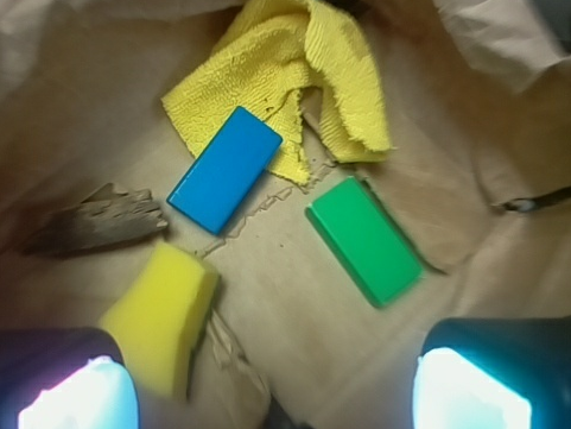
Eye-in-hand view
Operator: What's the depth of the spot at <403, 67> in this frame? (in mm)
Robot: The camera is 226 mm from the spot at <403, 67>.
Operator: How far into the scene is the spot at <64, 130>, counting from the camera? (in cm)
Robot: Roughly 18.4 cm.
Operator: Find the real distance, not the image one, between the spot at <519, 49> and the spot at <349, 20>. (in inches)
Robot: roughly 2.9 in
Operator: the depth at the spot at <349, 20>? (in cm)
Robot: Somewhere near 17.9 cm.
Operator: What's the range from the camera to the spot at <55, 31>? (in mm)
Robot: Maybe 133 mm.
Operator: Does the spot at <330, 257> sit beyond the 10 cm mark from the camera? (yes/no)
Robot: yes
